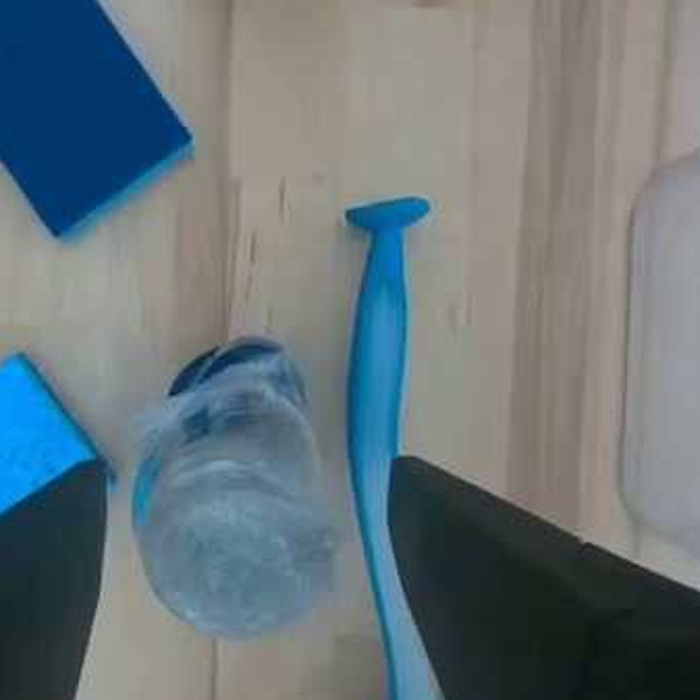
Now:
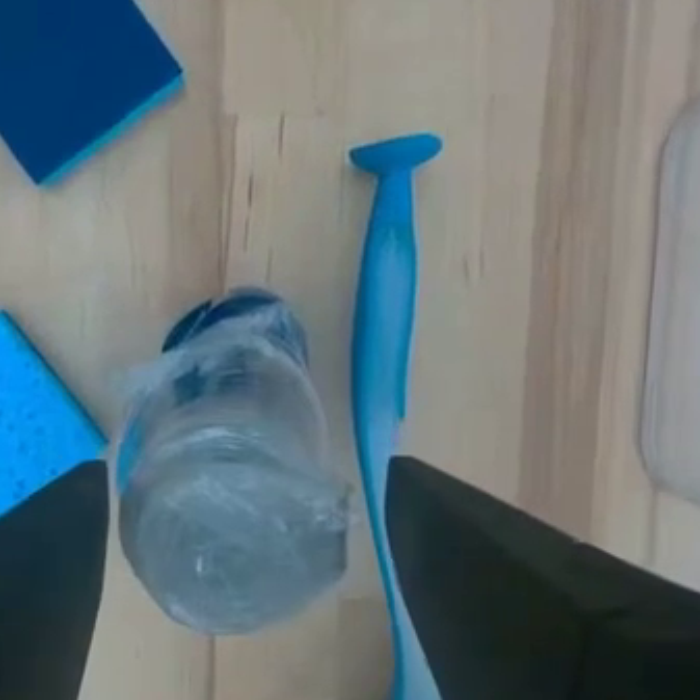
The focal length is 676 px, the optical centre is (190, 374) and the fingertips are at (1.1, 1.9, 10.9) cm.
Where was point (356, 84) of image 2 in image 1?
[352, 152]
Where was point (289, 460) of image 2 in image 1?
[289, 488]
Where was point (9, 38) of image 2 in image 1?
[33, 106]
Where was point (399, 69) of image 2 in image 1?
[391, 139]
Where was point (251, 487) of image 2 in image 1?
[256, 510]
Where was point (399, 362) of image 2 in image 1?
[392, 407]
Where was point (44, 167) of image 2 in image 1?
[62, 222]
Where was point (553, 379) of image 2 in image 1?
[537, 424]
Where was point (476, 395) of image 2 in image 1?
[465, 439]
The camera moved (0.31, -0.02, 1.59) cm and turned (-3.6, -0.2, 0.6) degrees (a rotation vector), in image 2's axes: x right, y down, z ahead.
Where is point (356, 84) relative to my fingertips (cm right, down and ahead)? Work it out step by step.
Match in image 1: (352, 152)
Lens distortion: small
Corrected for the turn = (352, 152) rotated by (3.6, 0.2, -0.6) degrees = (356, 102)
Disparity in y = 102 - 84 = 18 px
Pixels from centre = 102 - 374 = -272 px
Depth = (focal length * move down - pixels from centre * move ahead) / disparity = (676 * (-0.02) - (-272) * 1.59) / 18 = (-13.52 - (-432.48)) / 18 = 418.96 / 18 = 23.3 cm
Right of the camera = (x - centre x) * depth / focal length = (356 - 190) * 23.3 / 676 = 5.7 cm
Down from the camera = (y - centre y) * depth / focal length = (84 - 374) * 23.3 / 676 = -10.0 cm
From the fingertips = (right, down, depth) - fingertips = (5.7, -10.0, 23.3) - (1.1, 1.9, 10.9) = (4.6, -11.9, 12.4) cm
Between the fingers? no
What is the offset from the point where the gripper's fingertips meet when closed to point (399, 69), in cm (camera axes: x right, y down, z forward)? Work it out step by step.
Match in image 1: (391, 139)
Lens distortion: small
Corrected for the turn = (391, 139) rotated by (3.6, 0.2, -0.6) degrees = (396, 88)
Disparity in y = 88 - 69 = 19 px
Pixels from centre = 88 - 374 = -286 px
Depth = (focal length * move down - pixels from centre * move ahead) / disparity = (676 * (-0.02) - (-286) * 1.59) / 19 = (-13.52 - (-454.74)) / 19 = 441.22 / 19 = 23.2 cm
Right of the camera = (x - centre x) * depth / focal length = (399 - 190) * 23.2 / 676 = 7.2 cm
Down from the camera = (y - centre y) * depth / focal length = (69 - 374) * 23.2 / 676 = -10.5 cm
From the fingertips = (right, down, depth) - fingertips = (7.2, -10.5, 23.2) - (1.1, 1.9, 10.9) = (6.1, -12.4, 12.3) cm
Between the fingers? no
